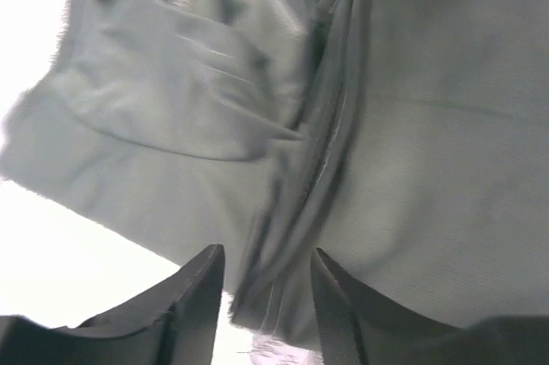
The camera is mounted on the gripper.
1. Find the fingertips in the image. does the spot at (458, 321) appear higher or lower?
lower
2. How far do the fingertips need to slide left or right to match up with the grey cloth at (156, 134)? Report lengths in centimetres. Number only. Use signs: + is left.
+6.6
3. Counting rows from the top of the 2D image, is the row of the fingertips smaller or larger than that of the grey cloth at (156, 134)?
larger
